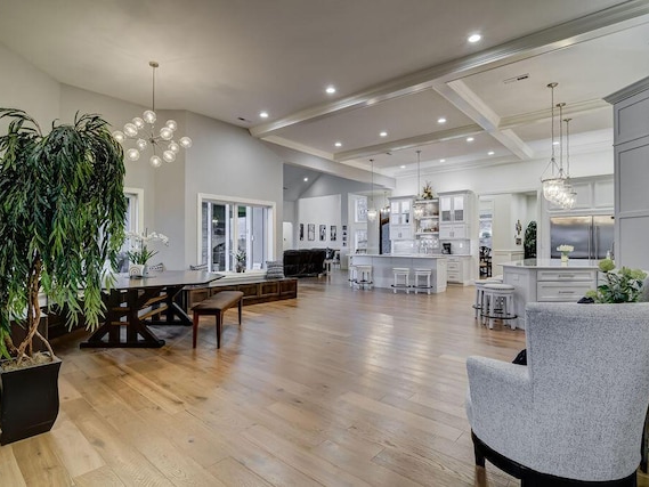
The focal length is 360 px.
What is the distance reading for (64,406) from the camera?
8.62ft

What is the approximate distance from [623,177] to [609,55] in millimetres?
2166

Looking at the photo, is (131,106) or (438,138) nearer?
(131,106)

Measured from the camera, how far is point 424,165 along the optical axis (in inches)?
449

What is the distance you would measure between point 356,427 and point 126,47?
490cm

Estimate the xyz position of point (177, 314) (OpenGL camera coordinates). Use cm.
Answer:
(-215, -103, -528)

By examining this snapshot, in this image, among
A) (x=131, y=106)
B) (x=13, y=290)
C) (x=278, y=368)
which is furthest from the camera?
(x=131, y=106)

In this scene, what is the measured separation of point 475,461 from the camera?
1998mm

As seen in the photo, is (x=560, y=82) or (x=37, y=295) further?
(x=560, y=82)

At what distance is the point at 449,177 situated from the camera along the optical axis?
37.1 ft

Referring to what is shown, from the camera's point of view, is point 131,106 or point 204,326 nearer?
point 204,326

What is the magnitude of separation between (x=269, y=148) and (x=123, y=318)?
478 cm

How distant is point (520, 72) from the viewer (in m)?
5.03

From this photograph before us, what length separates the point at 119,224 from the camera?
2320mm

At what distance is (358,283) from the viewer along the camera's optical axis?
9703 millimetres

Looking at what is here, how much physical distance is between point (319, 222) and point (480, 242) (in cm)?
737

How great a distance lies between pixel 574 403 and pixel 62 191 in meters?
2.69

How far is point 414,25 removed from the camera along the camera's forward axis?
12.9 ft

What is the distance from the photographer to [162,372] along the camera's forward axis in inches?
131

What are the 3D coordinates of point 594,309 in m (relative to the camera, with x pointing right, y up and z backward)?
(0.99, -0.24, -1.33)

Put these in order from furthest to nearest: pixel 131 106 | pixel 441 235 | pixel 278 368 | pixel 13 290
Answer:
pixel 441 235
pixel 131 106
pixel 278 368
pixel 13 290

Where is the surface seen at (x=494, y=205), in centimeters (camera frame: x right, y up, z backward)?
(510, 113, -1091)

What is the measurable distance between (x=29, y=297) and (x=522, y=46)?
525 centimetres
